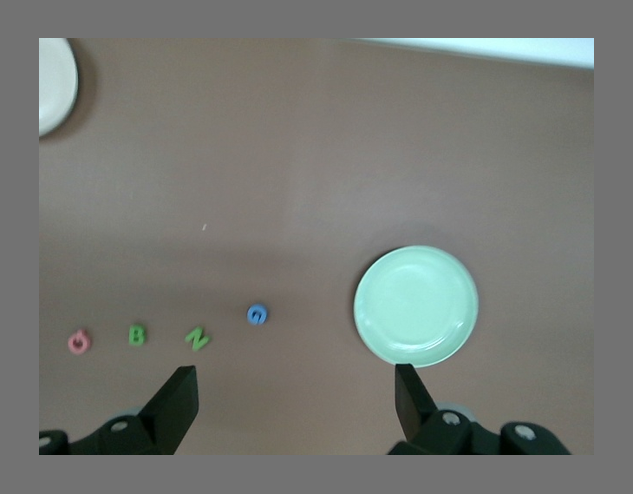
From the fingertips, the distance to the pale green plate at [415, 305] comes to 433 millimeters.
